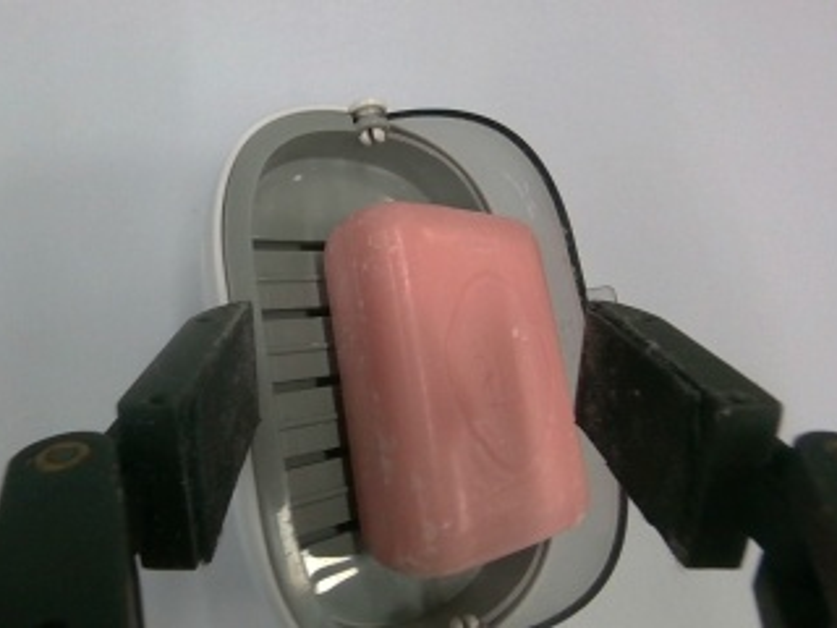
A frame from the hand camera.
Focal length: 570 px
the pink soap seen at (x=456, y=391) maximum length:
2.9 inches
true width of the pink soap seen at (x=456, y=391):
1.9 inches
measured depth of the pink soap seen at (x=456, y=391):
4.8 inches
